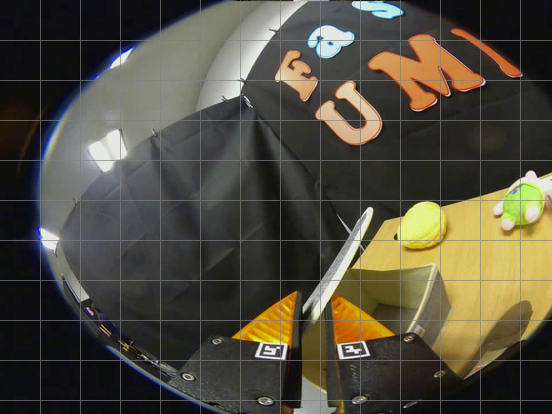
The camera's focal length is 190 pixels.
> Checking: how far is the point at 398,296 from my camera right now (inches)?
10.3in
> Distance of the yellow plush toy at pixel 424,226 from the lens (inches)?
14.9in
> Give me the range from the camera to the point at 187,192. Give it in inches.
39.9in
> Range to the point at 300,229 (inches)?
40.0in
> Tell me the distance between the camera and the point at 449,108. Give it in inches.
13.1in
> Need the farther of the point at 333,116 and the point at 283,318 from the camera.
The point at 333,116
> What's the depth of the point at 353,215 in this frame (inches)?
39.5in
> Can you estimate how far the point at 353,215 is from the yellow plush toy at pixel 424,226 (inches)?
24.7in
